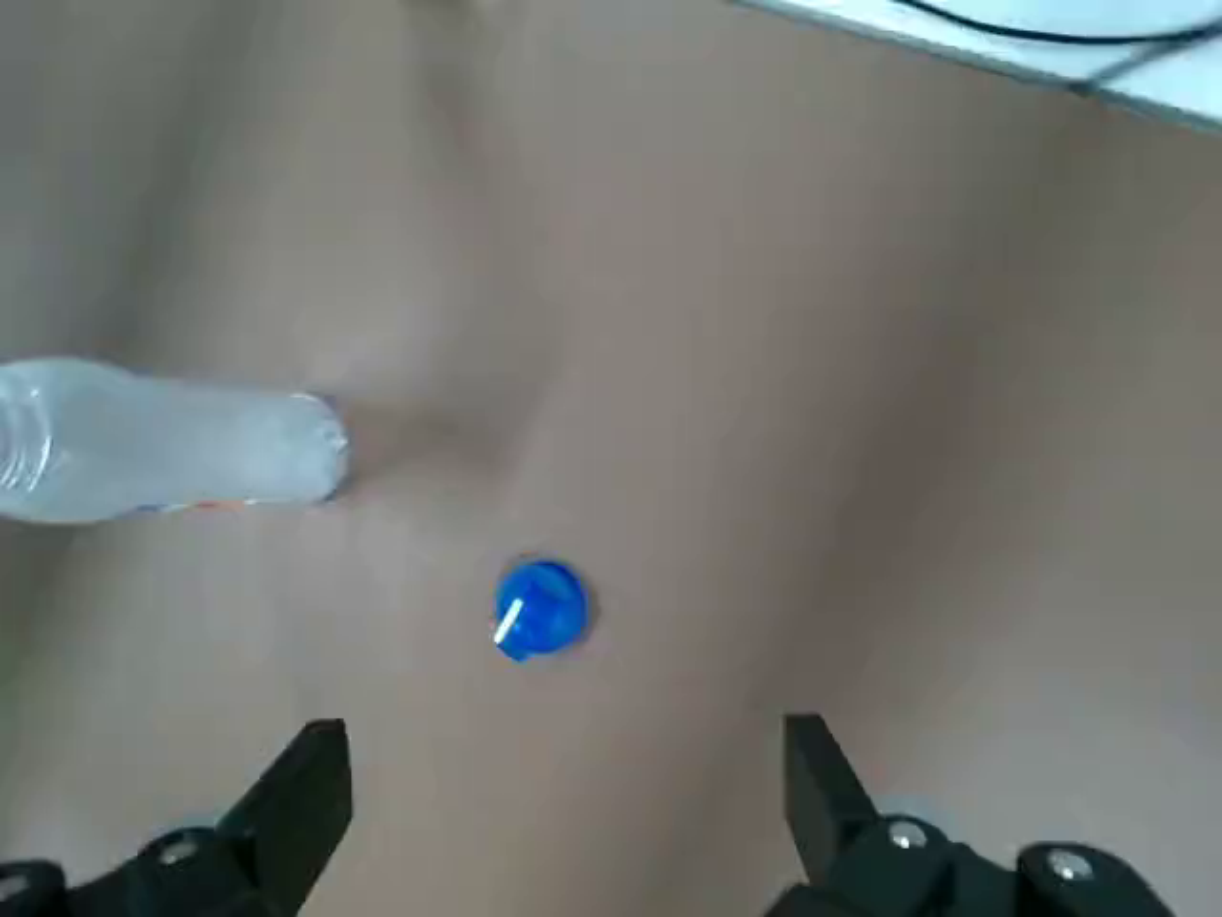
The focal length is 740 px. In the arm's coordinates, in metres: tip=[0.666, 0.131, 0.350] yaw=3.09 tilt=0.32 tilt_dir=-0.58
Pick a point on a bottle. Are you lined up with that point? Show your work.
Bottle: pixel (100, 440)
Going straight down, the gripper lands at: (745, 564)
Gap right in the picture ≈ -0.296 m
Gap up in the picture ≈ 0.077 m
Picture right, in the arm's axes = (cos(yaw), sin(yaw)) = (cos(3.09), sin(3.09)) = (-0.999, 0.052)
Picture up, in the arm's axes = (-sin(yaw), cos(yaw)) = (-0.052, -0.999)
Move = gap right × picture right + gap up × picture up = -0.296 × (-0.999, 0.052) + 0.077 × (-0.052, -0.999) = (0.292, -0.092) m
Target = tip + move = (0.666, 0.131) + (0.292, -0.092) = (0.958, 0.039) m
Distance to move = √(0.292² + (-0.092)²) = 0.306 m
Lined up (within 0.02 m)? 0.306 ≥ 0.02, so no
